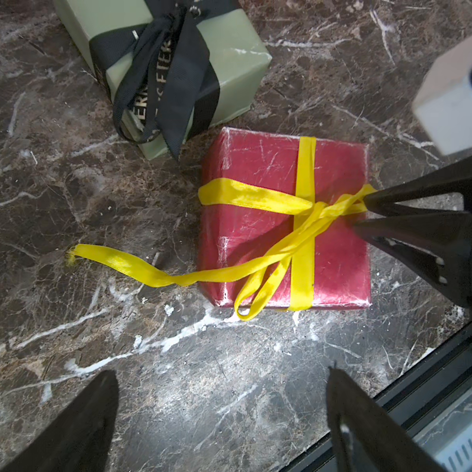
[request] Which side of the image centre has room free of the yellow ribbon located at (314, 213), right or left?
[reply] left
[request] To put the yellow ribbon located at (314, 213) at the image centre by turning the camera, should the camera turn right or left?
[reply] right
